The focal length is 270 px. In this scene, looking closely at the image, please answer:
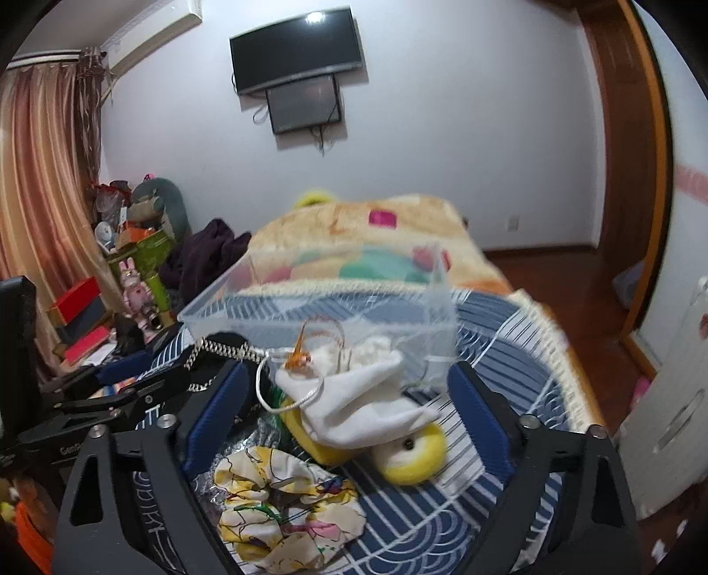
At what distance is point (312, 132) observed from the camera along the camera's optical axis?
4.414ft

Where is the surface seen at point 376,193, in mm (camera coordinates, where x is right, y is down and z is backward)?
(177, -588, -1517)

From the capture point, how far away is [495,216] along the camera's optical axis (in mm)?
1524

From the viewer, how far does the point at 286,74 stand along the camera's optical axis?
1105 mm

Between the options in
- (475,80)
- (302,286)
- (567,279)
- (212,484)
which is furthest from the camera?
(567,279)

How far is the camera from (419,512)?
126 millimetres

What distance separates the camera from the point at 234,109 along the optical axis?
1.264 m

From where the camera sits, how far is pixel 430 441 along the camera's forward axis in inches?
5.48

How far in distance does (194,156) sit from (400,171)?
1308mm

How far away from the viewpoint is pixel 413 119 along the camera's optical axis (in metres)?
1.271

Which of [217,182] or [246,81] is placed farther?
[217,182]

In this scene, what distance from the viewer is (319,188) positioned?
1522 millimetres

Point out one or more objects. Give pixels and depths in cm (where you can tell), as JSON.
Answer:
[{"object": "yellow plush", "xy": [410, 456], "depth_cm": 13.4}, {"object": "TV", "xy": [297, 48]}, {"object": "pink rabbit toy", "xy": [136, 287], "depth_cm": 91.0}, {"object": "white pouch", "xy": [355, 407], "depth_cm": 13.7}, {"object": "floral scrunchie", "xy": [284, 508], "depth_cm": 13.8}]

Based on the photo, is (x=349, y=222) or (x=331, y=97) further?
(x=331, y=97)

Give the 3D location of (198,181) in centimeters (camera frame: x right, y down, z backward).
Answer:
(-96.4, -73.9, -149.9)

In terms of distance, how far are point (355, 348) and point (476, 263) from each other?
47.7cm

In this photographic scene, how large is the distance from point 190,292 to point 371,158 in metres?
1.184

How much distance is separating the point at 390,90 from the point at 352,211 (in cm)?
96.8
